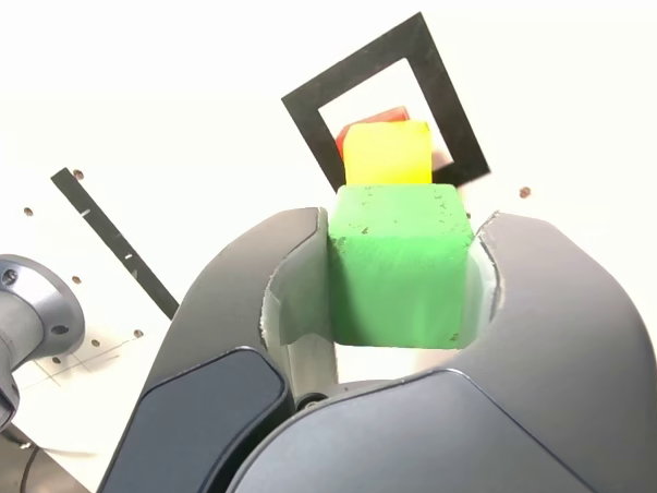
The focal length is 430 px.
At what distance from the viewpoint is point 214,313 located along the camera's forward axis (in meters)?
0.08

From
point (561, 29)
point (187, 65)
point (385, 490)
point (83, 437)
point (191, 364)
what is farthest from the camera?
point (83, 437)

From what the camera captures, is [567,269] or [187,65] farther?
[187,65]

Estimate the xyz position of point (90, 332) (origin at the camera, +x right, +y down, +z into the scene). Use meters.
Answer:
(-0.223, 0.080, 0.395)

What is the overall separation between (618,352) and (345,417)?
0.132 feet

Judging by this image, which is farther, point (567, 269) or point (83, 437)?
point (83, 437)

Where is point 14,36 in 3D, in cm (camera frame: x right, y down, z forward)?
(-20.8, -13.9, 28.1)

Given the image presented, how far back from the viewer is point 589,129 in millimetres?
253

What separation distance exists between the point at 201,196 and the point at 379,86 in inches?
5.86

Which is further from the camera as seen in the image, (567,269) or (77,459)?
(77,459)

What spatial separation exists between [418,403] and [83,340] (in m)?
0.43

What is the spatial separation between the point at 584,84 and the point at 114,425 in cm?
52.0

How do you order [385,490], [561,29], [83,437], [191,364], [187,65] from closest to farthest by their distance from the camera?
1. [385,490]
2. [191,364]
3. [561,29]
4. [187,65]
5. [83,437]

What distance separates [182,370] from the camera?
0.233 feet

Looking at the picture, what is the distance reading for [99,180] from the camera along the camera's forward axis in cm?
32.0

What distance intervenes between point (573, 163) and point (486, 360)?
0.25 metres

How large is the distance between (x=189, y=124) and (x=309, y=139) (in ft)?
0.28

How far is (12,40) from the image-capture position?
28.3 cm

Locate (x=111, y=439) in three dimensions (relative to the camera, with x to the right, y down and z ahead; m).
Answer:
(-0.242, 0.215, 0.467)

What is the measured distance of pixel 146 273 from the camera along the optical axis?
353 millimetres

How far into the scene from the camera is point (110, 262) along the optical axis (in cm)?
35.4

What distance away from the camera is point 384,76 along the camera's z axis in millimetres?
258

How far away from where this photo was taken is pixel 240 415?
0.207ft
